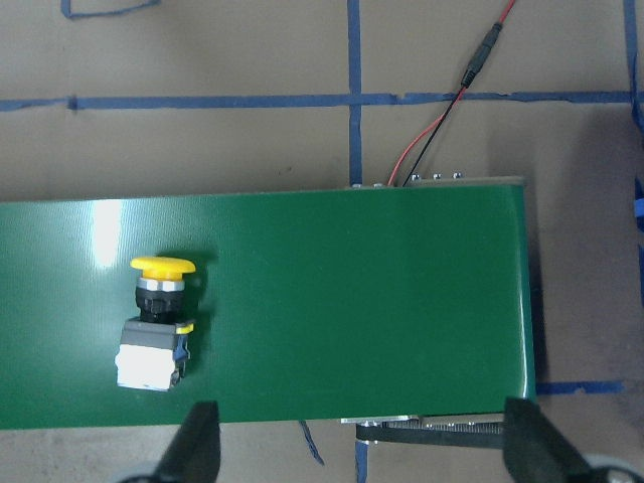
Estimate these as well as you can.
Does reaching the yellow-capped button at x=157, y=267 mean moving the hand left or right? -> Left.
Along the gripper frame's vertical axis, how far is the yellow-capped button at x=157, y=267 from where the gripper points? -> Up by 29 mm.
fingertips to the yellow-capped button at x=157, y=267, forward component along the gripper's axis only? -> About 144 mm.
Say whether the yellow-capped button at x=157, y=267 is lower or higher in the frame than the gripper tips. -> Higher.
